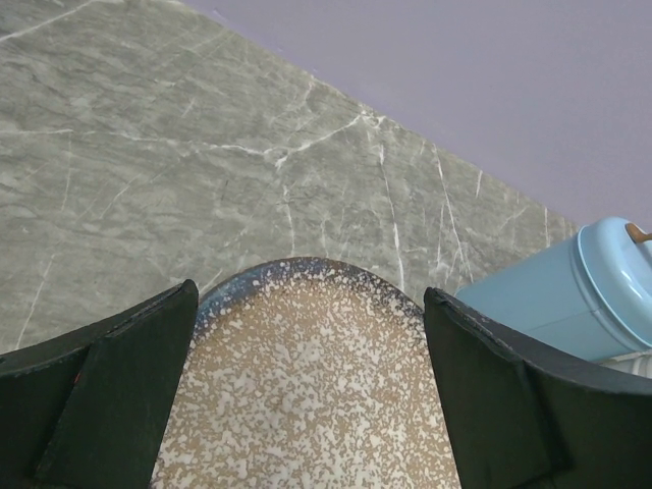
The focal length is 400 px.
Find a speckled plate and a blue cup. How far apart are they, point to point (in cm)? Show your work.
Speckled plate: at (309, 389), depth ~ 28.9 cm
Blue cup: at (578, 295), depth ~ 30.6 cm
Difference across the image ~ 21.8 cm
Depth difference = 30.6 - 28.9 = 1.7 cm
Total distance = sqrt(difference across the image**2 + depth difference**2) = sqrt(21.8**2 + 1.7**2) = 21.9 cm
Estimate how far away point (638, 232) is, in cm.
31.3
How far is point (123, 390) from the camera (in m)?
0.097
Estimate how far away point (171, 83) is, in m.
0.359
